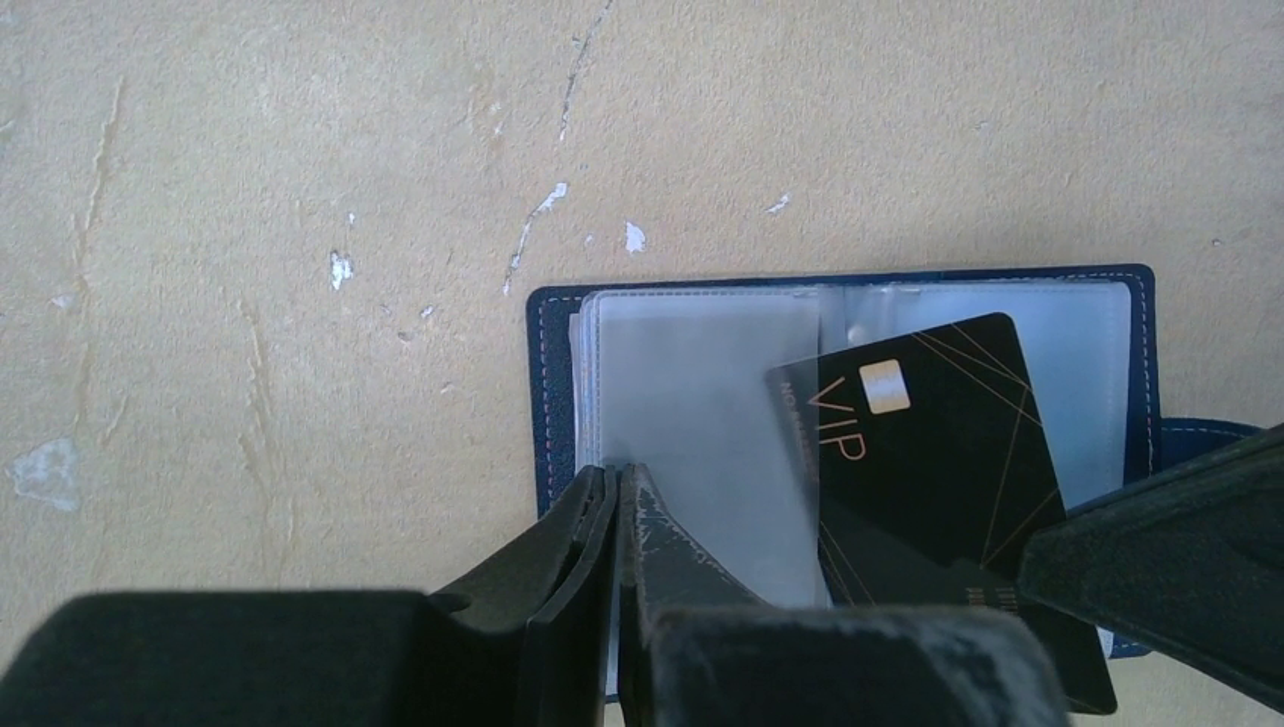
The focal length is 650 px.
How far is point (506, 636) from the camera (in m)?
0.041
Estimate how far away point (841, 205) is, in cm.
16.2
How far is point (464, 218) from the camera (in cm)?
15.6
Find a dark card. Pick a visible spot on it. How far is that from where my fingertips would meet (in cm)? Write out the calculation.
Where the fingertips would meet: at (617, 480), depth ≈ 14.8 cm
Dark card: at (928, 461), depth ≈ 13.9 cm
Forward = object depth - fingertip depth = 13.9 - 14.8 = -0.9 cm
Right of the fingertips ≈ 6.7 cm
Down from the fingertips ≈ -0.5 cm
Straight-line distance = √(forward² + right² + down²) = √((-0.9)² + 6.7² + (-0.5)²) = 6.8 cm
